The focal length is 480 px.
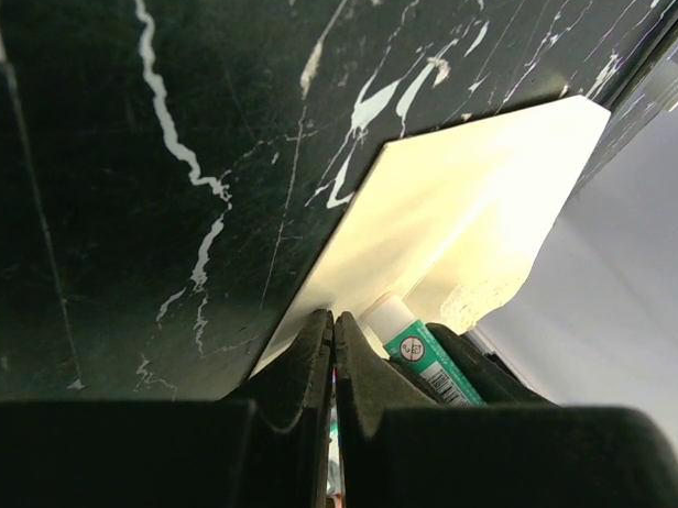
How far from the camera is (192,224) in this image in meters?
0.066

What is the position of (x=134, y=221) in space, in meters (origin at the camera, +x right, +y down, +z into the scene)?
(-0.024, -0.004, 0.057)

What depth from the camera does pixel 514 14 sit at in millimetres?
84

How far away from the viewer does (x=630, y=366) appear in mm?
689

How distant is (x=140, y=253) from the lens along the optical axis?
0.204 feet

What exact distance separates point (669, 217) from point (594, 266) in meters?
0.121

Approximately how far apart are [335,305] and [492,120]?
0.069 m

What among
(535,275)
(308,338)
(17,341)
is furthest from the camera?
(535,275)

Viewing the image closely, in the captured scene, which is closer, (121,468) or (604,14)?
(121,468)

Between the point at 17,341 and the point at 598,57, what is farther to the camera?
the point at 598,57

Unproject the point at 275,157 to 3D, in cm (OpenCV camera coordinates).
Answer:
(-0.9, -1.4, 6.7)

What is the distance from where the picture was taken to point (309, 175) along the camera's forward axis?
0.078 m

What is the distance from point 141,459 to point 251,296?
0.071 meters

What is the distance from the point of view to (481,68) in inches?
3.63

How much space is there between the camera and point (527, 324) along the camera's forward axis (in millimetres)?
785

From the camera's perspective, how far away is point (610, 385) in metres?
0.726

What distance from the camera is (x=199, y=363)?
11.2 cm

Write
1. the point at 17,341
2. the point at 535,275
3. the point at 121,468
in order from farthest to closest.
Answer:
the point at 535,275 > the point at 17,341 > the point at 121,468

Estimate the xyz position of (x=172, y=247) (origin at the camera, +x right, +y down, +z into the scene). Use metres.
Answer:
(-0.023, -0.001, 0.067)

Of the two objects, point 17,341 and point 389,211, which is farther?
point 389,211

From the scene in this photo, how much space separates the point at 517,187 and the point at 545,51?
79mm

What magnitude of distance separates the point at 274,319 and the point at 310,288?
13 mm

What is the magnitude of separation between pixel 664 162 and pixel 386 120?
23.56 inches
